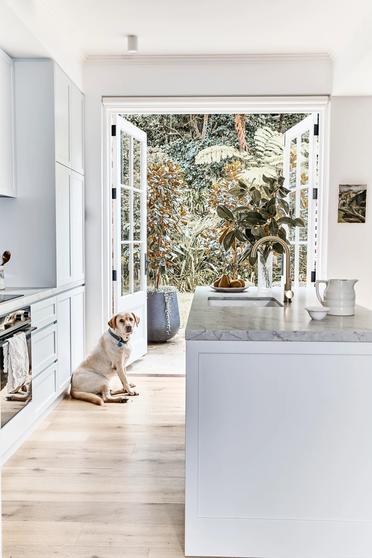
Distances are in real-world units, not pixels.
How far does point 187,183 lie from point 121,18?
493cm

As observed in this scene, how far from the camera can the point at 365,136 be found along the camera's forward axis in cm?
381

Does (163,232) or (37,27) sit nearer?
(37,27)

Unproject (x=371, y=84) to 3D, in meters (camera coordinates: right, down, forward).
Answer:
(1.42, -1.48, 3.54)

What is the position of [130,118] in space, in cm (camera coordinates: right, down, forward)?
(-91, -264, 762)

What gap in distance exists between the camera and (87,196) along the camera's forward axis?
3975 mm

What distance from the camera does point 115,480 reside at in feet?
7.66

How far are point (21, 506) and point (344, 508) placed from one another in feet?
4.60

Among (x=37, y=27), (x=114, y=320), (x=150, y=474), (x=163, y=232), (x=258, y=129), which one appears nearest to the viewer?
(x=150, y=474)

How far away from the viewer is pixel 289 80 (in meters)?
3.83

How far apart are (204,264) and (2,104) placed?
4.91m

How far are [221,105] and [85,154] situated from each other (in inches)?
48.8

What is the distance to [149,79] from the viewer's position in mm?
3875

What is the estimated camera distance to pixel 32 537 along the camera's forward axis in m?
1.87

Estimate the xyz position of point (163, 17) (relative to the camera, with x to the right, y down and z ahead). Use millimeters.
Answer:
(-153, -1783, 3154)

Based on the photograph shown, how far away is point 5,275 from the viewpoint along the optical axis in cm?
328

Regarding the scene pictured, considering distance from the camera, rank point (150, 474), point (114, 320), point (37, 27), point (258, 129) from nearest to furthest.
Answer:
1. point (150, 474)
2. point (37, 27)
3. point (114, 320)
4. point (258, 129)

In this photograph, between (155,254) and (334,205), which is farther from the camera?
(155,254)

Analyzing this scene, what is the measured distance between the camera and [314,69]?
150 inches

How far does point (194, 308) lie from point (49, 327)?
1.36 m

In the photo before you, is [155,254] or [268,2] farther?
[155,254]

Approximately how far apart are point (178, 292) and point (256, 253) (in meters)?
5.19

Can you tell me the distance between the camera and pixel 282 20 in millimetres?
3193
